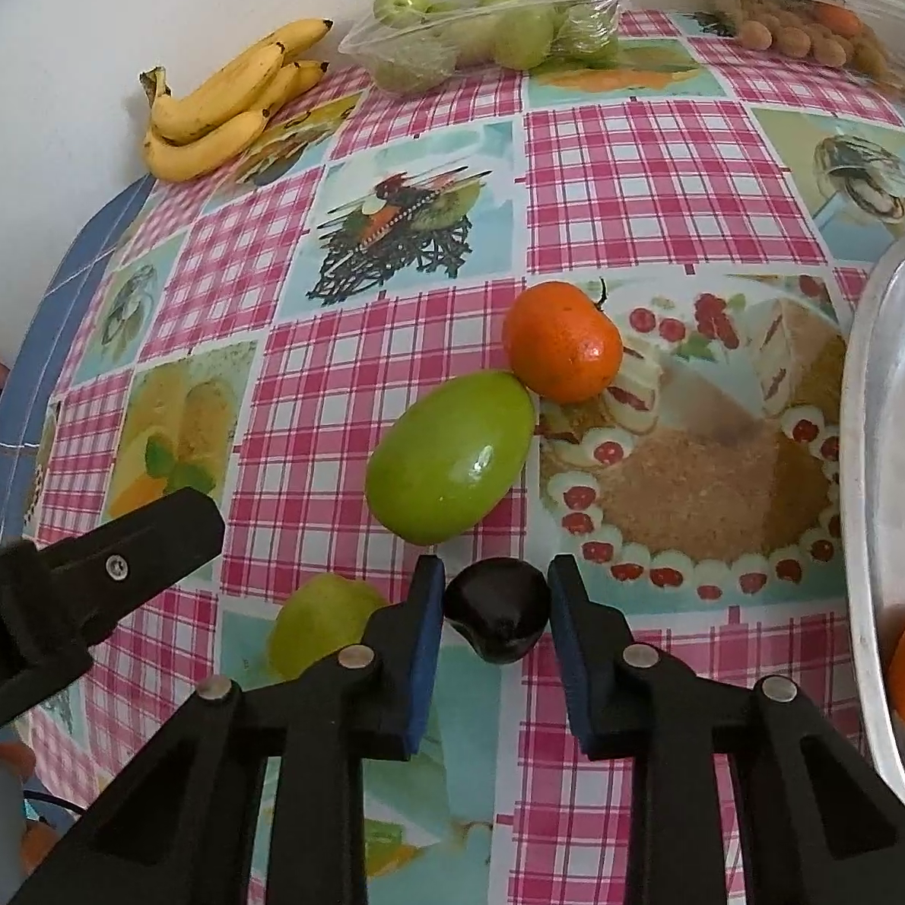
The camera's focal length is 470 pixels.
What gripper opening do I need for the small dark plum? It's about 2.6 cm across.
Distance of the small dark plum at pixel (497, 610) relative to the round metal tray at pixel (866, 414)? I'd say 11.0 cm.
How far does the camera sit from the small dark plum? I'd say 10.8 cm.
